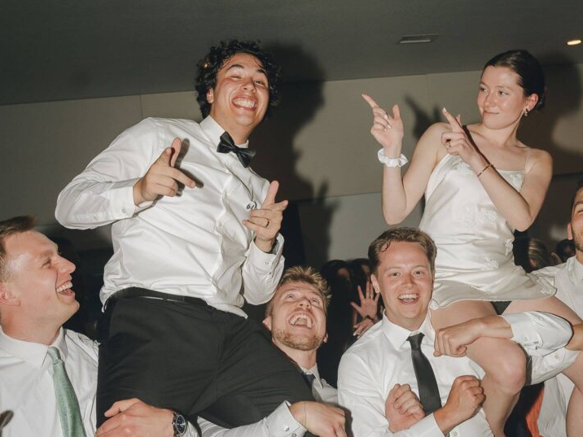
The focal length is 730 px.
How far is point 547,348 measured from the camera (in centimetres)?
271

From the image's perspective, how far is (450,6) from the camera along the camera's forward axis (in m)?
5.75

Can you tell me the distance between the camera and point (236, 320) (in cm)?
261

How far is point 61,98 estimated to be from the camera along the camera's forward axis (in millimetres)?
7175

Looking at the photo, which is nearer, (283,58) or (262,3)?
(262,3)

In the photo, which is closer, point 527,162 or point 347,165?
point 527,162

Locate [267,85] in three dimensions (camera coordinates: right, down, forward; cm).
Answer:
(-10, -54, 296)

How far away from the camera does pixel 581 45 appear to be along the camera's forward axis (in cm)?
733

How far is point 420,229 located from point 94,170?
1.32 metres

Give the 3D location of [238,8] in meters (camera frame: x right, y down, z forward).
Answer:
(-0.38, -1.54, 5.38)

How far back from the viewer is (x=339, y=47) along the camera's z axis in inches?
258

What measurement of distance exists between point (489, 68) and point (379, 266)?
3.03 ft

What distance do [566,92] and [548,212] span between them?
1356 millimetres

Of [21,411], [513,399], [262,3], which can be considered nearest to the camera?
[21,411]

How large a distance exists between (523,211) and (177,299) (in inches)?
53.2

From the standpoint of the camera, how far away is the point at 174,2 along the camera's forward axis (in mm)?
5140

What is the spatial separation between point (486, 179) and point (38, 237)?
64.3 inches

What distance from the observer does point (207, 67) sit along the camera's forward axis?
3.08m

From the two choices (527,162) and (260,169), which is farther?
(260,169)

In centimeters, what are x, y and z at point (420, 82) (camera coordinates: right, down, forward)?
(137, -144, 776)

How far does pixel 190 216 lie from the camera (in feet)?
8.47

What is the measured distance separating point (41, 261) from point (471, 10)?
14.8 ft

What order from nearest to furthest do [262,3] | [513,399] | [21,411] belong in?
[21,411] → [513,399] → [262,3]
